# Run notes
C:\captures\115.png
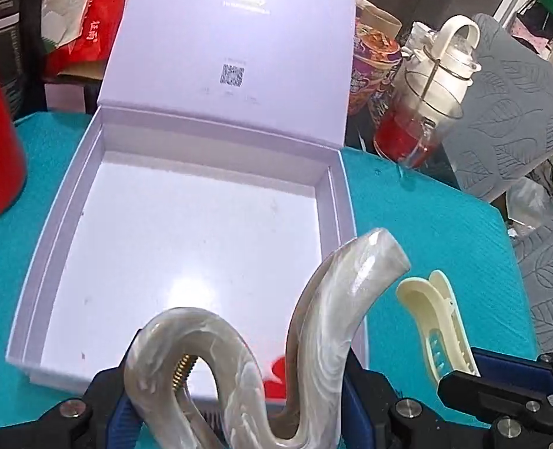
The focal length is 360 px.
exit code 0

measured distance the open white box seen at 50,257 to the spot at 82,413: 18.7 centimetres
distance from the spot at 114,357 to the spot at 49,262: 8.1 centimetres
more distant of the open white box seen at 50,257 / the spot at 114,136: the spot at 114,136
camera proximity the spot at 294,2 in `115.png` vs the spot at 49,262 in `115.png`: the spot at 49,262 in `115.png`
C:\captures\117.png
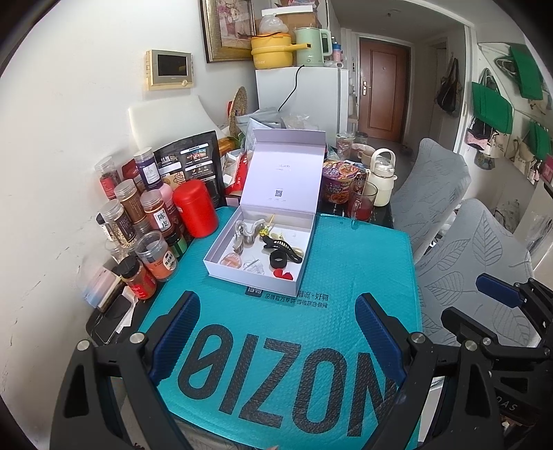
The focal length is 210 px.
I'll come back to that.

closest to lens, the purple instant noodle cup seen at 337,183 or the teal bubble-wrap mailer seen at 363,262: the teal bubble-wrap mailer
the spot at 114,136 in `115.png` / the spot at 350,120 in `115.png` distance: 32.1 centimetres
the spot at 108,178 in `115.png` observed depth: 30.1 centimetres
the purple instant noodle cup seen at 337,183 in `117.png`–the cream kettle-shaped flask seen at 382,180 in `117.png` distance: 15.1 centimetres
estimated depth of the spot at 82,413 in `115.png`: 6.7 centimetres
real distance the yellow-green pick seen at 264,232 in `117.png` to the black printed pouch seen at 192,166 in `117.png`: 30.0 centimetres
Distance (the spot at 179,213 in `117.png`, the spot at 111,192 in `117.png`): 22.1 centimetres
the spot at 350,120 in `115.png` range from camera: 49.1 centimetres
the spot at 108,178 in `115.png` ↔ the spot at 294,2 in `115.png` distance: 25.1 centimetres
